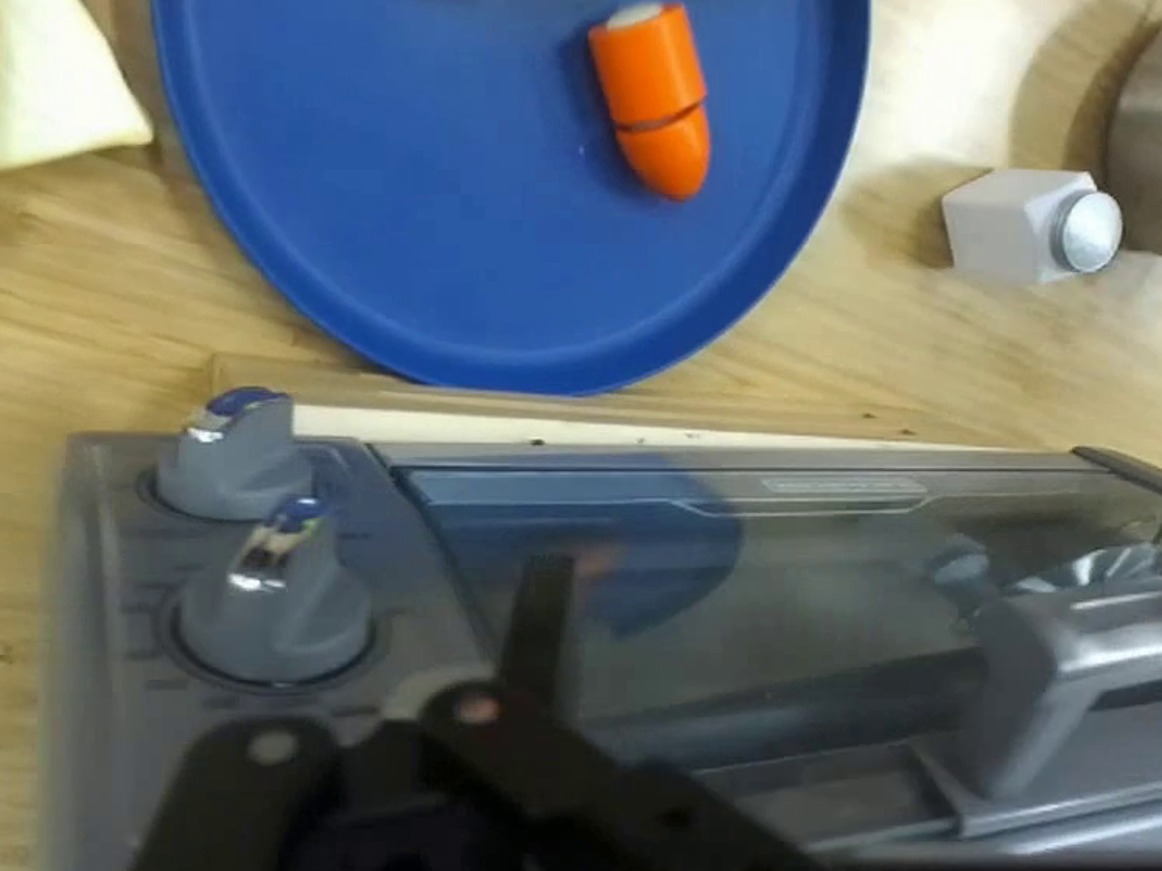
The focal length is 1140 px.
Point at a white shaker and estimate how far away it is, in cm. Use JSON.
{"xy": [1033, 224], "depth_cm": 44.1}
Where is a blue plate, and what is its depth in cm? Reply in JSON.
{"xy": [439, 209], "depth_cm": 38.1}
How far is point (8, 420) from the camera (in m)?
0.343
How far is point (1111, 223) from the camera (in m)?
0.442
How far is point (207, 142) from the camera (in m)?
0.340
